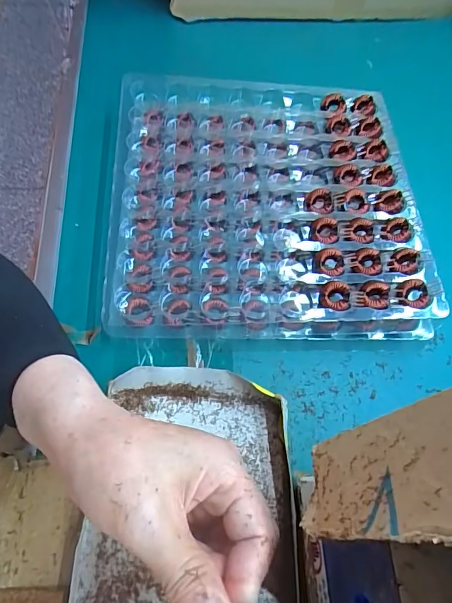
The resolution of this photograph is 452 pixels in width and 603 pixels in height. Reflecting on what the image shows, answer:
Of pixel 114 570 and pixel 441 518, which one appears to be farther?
pixel 114 570

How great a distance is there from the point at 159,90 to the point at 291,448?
38.3cm

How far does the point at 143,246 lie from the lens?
377mm

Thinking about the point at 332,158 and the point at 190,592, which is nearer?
the point at 190,592

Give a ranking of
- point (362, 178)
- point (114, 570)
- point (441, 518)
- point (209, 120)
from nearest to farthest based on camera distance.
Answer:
point (441, 518), point (114, 570), point (362, 178), point (209, 120)

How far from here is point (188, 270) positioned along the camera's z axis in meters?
0.370

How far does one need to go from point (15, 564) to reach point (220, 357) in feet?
0.680

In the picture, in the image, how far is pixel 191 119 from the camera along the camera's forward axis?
0.445 metres

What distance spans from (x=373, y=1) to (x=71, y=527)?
0.778 metres

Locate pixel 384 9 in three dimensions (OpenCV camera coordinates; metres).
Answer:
(0.251, -0.461, 0.663)

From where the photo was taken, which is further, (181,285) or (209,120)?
(209,120)

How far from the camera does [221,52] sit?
0.582 metres

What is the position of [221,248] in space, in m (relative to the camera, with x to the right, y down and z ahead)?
(-0.004, -0.049, 0.381)

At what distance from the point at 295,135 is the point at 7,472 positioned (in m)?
0.403

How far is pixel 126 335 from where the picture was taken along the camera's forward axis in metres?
0.341

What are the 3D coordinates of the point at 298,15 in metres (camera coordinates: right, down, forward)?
(0.102, -0.398, 0.588)

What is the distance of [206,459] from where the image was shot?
0.196 meters

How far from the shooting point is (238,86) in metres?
0.453

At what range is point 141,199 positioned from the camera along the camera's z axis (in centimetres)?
39.6

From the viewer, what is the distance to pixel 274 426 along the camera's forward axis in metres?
0.331

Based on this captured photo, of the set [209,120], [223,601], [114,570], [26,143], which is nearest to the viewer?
[223,601]

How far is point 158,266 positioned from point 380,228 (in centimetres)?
20.5

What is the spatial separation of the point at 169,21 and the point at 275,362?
0.499 meters
